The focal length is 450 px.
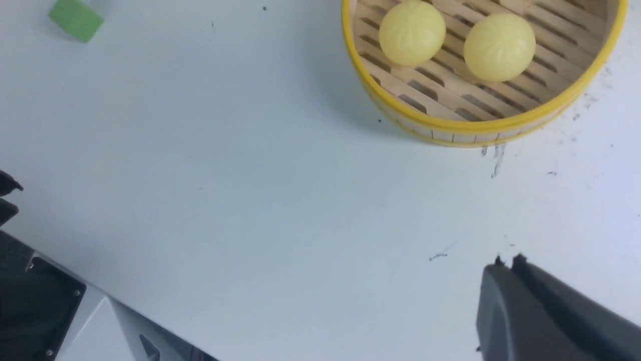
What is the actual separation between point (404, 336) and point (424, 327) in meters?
0.021

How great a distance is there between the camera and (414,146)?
1.430 ft

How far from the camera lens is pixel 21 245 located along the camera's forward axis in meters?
0.517

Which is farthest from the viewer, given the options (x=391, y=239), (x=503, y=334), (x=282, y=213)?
(x=282, y=213)

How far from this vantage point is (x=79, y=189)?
1.780ft

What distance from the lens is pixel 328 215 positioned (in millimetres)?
452

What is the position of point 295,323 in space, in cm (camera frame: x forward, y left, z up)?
(44.5, 3.4, -13.2)

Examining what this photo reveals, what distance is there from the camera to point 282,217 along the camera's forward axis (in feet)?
1.527

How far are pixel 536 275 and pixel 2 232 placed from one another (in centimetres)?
61.7

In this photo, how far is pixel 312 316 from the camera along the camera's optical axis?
17.40 inches

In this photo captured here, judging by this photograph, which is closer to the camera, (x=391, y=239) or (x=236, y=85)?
(x=391, y=239)

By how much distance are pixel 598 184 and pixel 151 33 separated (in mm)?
501

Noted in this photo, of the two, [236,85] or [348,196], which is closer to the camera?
[348,196]

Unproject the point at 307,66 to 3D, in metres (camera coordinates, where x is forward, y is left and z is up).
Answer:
(0.481, 0.024, 0.129)

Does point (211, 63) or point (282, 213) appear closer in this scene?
point (282, 213)

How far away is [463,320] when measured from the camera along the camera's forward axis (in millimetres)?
402

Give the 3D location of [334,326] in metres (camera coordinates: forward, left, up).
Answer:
(0.435, -0.004, -0.131)

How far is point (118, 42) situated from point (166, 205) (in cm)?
21.7

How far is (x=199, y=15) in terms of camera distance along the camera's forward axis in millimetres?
528

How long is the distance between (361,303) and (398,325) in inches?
1.55

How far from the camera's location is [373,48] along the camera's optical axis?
422mm

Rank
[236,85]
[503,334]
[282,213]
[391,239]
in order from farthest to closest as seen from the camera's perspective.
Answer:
[236,85], [282,213], [391,239], [503,334]

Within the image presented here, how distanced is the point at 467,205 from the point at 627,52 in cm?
18.8
